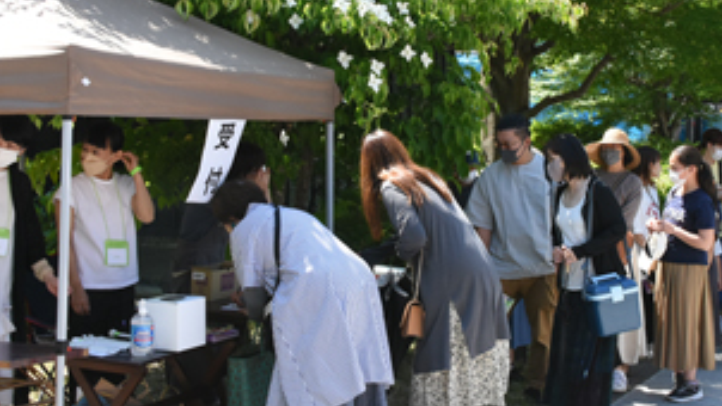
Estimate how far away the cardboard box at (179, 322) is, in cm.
465.6
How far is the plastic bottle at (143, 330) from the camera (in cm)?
460.2
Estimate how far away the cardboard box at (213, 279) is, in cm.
555.7
